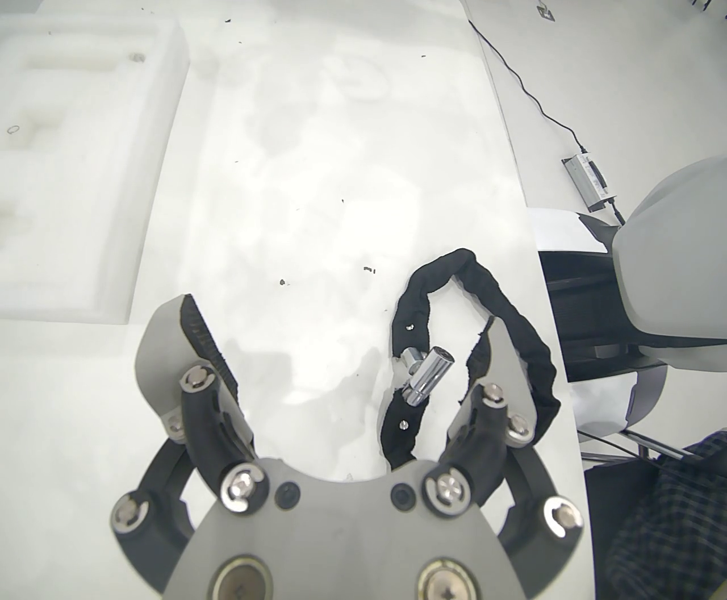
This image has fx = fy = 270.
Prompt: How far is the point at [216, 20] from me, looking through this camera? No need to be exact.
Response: 0.30 m.

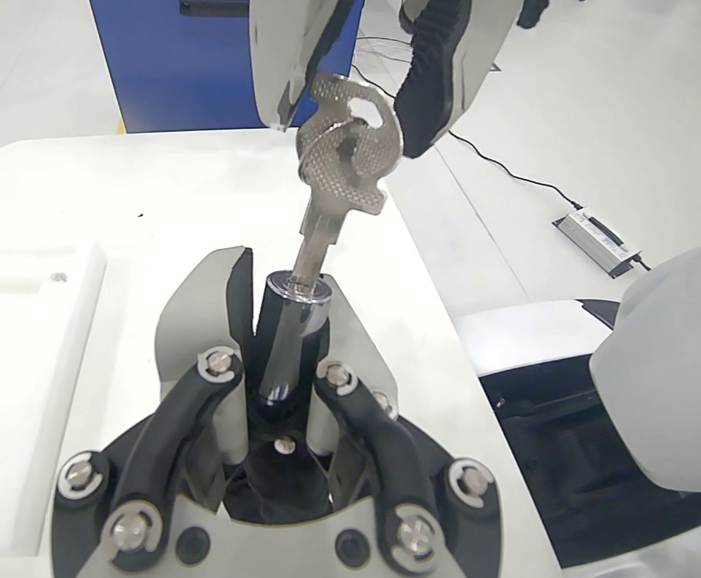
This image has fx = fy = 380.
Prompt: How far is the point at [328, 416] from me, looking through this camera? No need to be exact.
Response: 0.09 m.

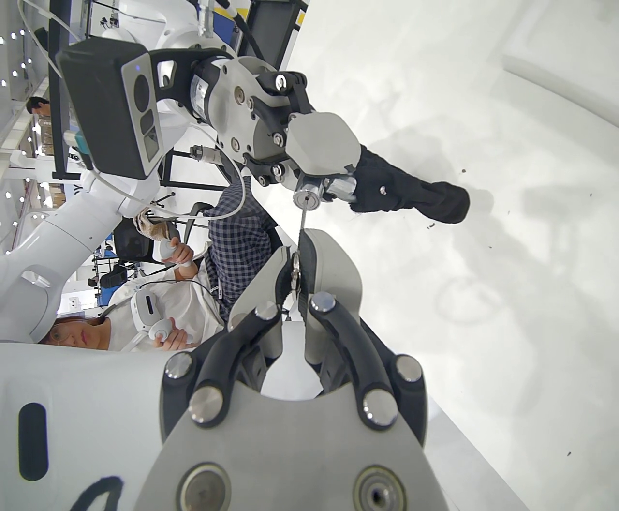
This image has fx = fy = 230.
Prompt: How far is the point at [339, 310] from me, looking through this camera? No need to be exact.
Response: 0.08 m.

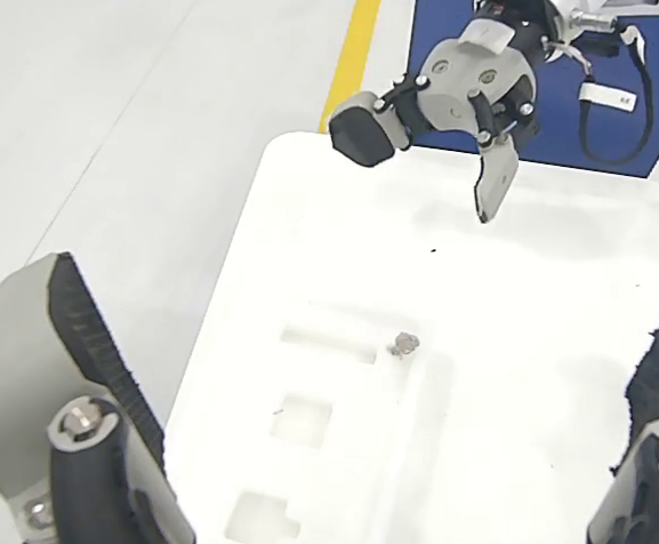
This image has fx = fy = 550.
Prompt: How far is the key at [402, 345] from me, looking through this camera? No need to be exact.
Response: 0.58 m.

